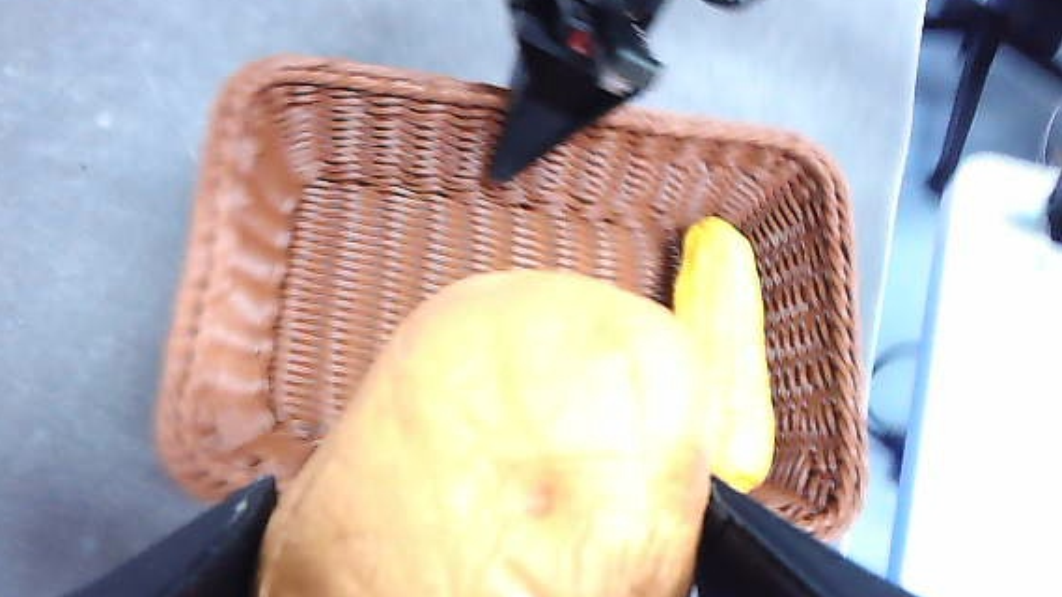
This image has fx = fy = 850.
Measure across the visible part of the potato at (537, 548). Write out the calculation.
Actual size ≈ 5.6 cm
Endpoints: (279, 500), (691, 577)
Size in the image = sqrt((691 - 279)^2 + (577 - 500)^2) = 419 px
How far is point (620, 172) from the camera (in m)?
0.46
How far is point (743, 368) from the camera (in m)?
0.42
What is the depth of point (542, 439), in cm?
10.4
